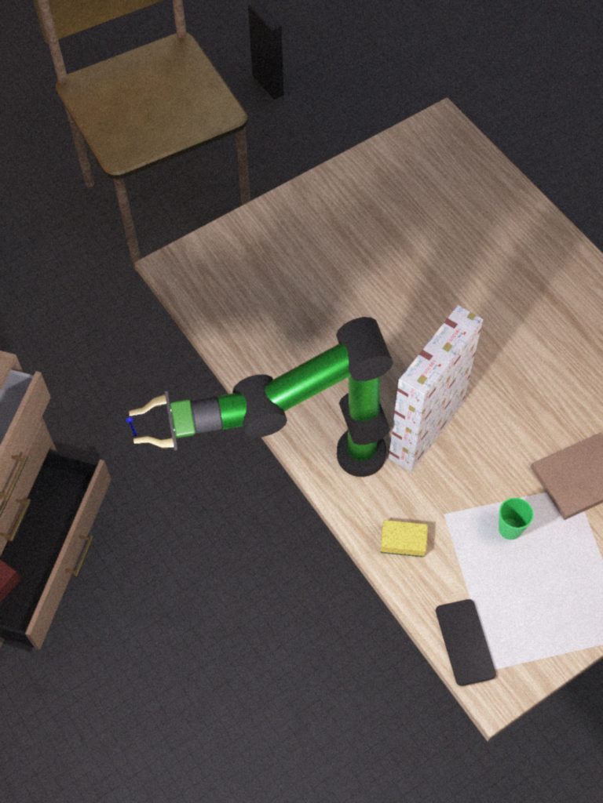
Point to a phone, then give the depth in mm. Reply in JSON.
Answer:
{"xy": [465, 642], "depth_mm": 2134}

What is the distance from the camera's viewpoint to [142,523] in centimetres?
314.6

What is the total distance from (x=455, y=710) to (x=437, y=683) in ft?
0.260

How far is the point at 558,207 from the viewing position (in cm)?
367.0

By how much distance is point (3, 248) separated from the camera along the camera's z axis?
3606 mm

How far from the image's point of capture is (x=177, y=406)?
195.4 cm

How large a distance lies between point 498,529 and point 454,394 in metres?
0.279

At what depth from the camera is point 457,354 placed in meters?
2.090

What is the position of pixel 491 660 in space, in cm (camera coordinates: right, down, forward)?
(34.8, 47.7, 211.7)

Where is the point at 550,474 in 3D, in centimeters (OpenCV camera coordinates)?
(49.5, 14.6, 228.6)

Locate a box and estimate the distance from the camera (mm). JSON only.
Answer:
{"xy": [433, 387], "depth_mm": 2072}

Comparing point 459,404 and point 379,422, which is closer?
point 379,422

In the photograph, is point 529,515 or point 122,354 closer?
point 529,515

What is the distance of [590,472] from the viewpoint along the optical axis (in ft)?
7.505

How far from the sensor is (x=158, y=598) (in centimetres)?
304.0

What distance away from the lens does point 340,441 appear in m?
2.313

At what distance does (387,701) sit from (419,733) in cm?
11.1

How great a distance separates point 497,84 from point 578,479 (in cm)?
206.9

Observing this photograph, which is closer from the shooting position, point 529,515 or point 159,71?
point 529,515
